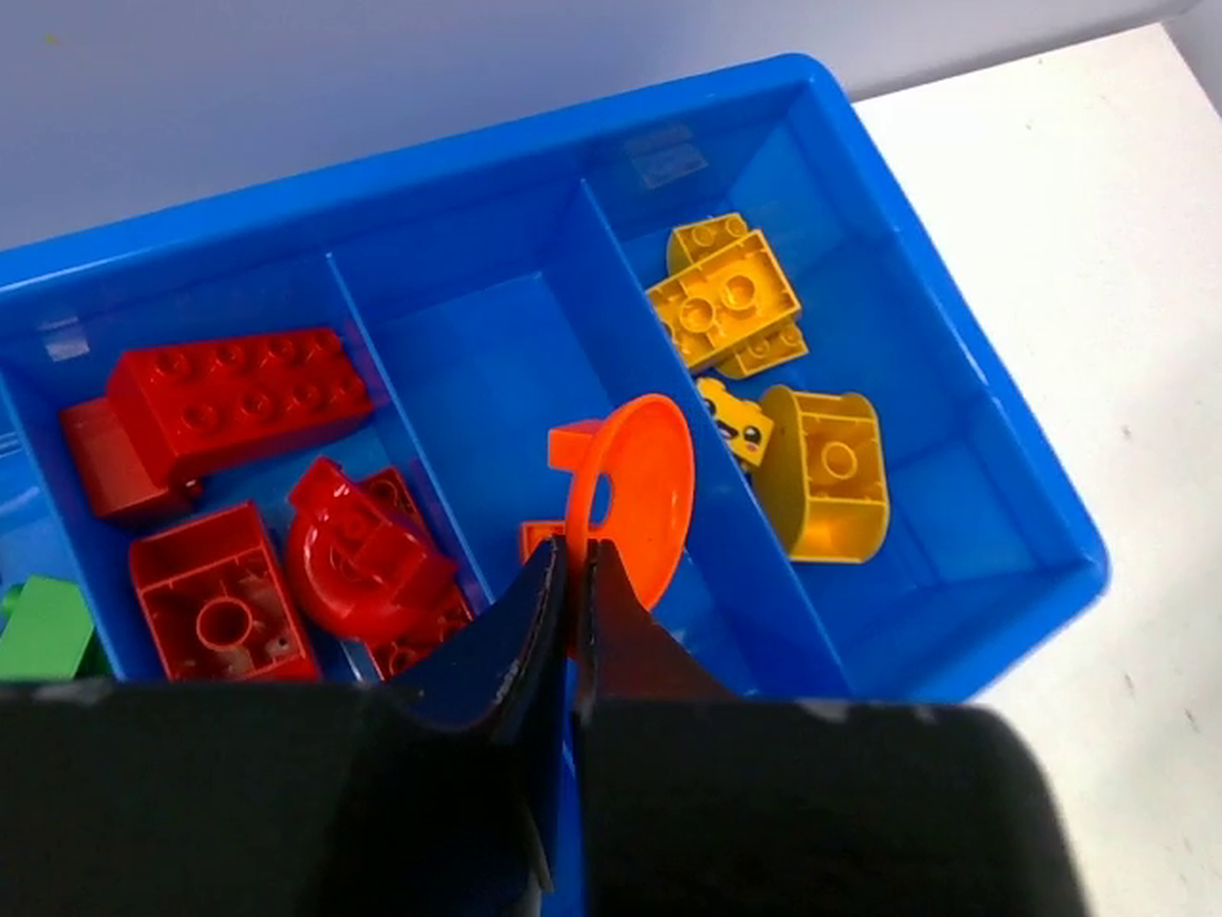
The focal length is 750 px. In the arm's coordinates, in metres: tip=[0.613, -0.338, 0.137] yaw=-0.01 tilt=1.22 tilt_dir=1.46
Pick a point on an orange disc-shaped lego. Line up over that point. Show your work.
Orange disc-shaped lego: at (634, 488)
Spot straight below the gripper: (498, 616)
Error right in the picture ≈ 0.018 m
Error up in the picture ≈ 0.019 m
Picture right, in the arm's axes = (cos(yaw), sin(yaw)) = (cos(-0.01), sin(-0.01)) = (1.000, -0.010)
Picture up, in the arm's axes = (-sin(yaw), cos(yaw)) = (0.010, 1.000)
Move = error right × picture right + error up × picture up = 0.018 × (1.000, -0.010) + 0.019 × (0.010, 1.000) = (0.018, 0.019) m
Target = tip + move = (0.613, -0.338) + (0.018, 0.019) = (0.631, -0.319) m
Distance to move = √(0.018² + 0.019²) = 0.026 m
Lined up already (within 0.02 m)? 0.026 ≥ 0.02, so no
